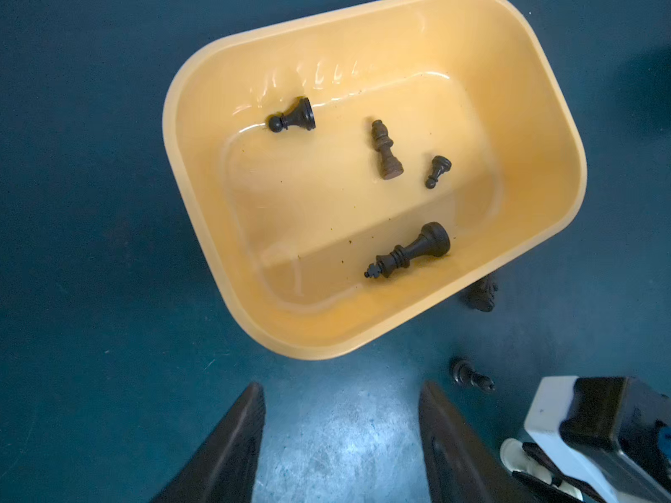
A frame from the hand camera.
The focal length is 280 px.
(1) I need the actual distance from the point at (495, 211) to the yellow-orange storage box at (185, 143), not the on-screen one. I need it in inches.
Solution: 9.0 in
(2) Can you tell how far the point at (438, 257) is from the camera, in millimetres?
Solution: 210 mm
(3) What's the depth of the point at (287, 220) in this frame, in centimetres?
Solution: 20.1 cm
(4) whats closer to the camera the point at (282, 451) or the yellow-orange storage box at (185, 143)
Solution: the yellow-orange storage box at (185, 143)
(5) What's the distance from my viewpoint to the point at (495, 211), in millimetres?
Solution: 234 mm
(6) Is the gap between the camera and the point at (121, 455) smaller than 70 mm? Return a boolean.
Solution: false
